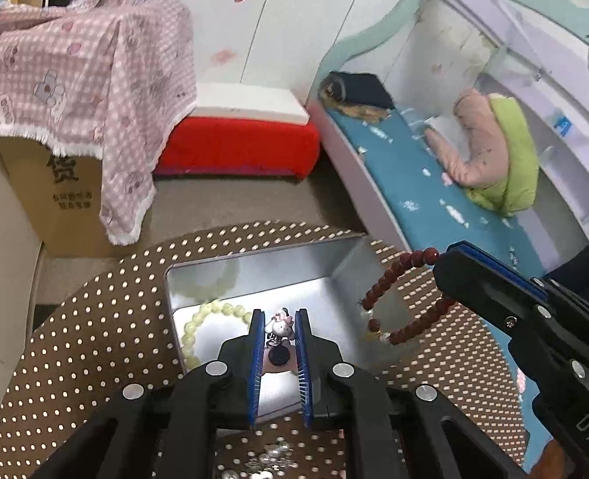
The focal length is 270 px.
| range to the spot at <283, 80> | 124.4 centimetres |
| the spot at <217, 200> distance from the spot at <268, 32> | 85.0 centimetres |
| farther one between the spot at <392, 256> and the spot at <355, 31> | the spot at <355, 31> |
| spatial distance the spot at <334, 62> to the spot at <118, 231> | 125.9 centimetres |
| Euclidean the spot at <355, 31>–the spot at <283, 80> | 47.4 centimetres |
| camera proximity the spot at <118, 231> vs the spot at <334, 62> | the spot at <118, 231> |
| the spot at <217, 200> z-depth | 119.8 centimetres |
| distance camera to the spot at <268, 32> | 100.3 centimetres |
